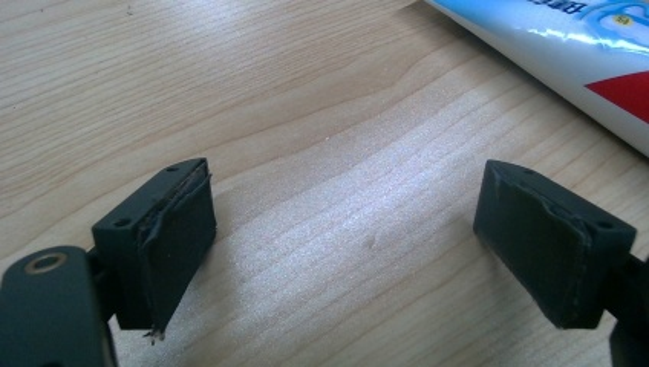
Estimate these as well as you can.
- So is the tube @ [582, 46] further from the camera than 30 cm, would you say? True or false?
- False
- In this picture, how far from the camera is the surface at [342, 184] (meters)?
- 0.110 m
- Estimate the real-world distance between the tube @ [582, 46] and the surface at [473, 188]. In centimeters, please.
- 5.8 cm
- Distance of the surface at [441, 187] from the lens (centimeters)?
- 11.0 cm
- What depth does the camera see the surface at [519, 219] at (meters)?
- 0.076 m
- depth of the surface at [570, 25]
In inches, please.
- 4.3 in
